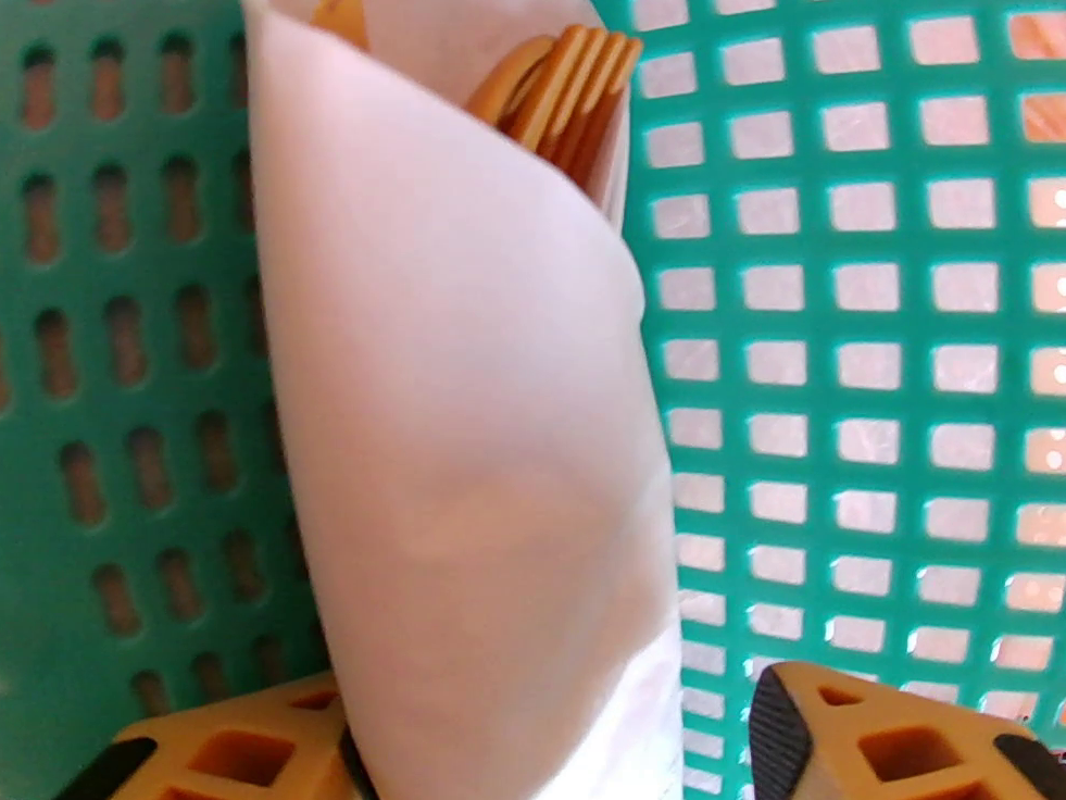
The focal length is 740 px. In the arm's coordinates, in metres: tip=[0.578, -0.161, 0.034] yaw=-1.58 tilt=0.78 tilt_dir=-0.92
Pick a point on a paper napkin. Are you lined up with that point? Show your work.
Paper napkin: pixel (443, 351)
Going straight down, the gripper lands at: (517, 659)
Offset right in the image ≈ -0.021 m
Offset up in the image ≈ 0.044 m
Image right, in the arm's axes = (cos(yaw), sin(yaw)) = (cos(-1.58), sin(-1.58)) = (-0.009, -1.000)
Image up, in the arm's axes = (-sin(yaw), cos(yaw)) = (1.000, -0.009)
Move = offset right × image right + offset up × image up = -0.021 × (-0.009, -1.000) + 0.044 × (1.000, -0.009) = (0.044, 0.021) m
New position = tip + move = (0.578, -0.161) + (0.044, 0.021) = (0.622, -0.140) m
Length of the move = √(0.044² + 0.021²) = 0.049 m
Lined up (within 0.02 m)? 0.049 ≥ 0.02, so no
